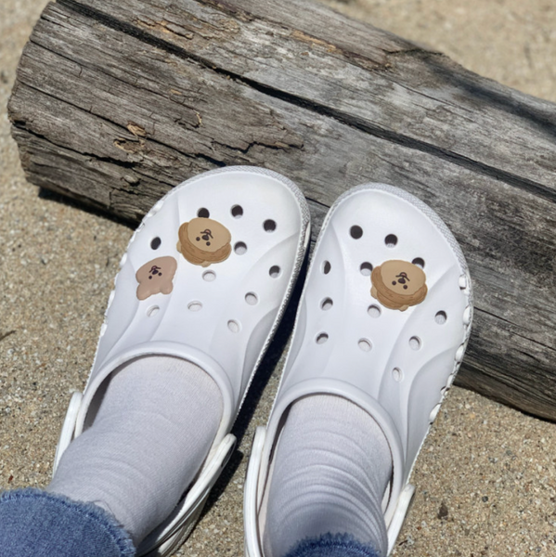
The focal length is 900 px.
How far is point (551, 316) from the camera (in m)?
0.577
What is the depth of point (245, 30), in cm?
60.8
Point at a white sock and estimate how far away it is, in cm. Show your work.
Position in the image: (143, 442)
Endpoints: (100, 505), (197, 368)
Span in pixels = √((197 − 100)² + (505 − 368)²) = 168 px
Real span ≈ 9.6 cm
Depth = focal length × real span ÷ span in pixels = 900 × 9.6 ÷ 168 = 51.4 cm
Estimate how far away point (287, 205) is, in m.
0.599
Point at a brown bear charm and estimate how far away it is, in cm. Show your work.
Position in the image: (398, 284)
Endpoints: (370, 279), (426, 289)
Span in pixels = √((426 − 370)² + (289 − 279)²) = 57 px
Real span ≈ 3.7 cm
Depth = focal length × real span ÷ span in pixels = 900 × 3.7 ÷ 57 = 58.4 cm
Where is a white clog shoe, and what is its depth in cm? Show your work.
Position in the image: (372, 334)
Endpoints: (261, 554), (414, 198)
Span in pixels = √((414 − 261)² + (554 − 198)²) = 387 px
Real span ≈ 25.3 cm
Depth = focal length × real span ÷ span in pixels = 900 × 25.3 ÷ 387 = 58.8 cm
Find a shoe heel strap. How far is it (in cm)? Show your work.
Position in the image: (190, 499)
Endpoints: (140, 556), (235, 437)
Span in pixels = √((235 − 140)² + (556 − 437)²) = 152 px
Real span ≈ 9.0 cm
Depth = focal length × real span ÷ span in pixels = 900 × 9.0 ÷ 152 = 53.3 cm
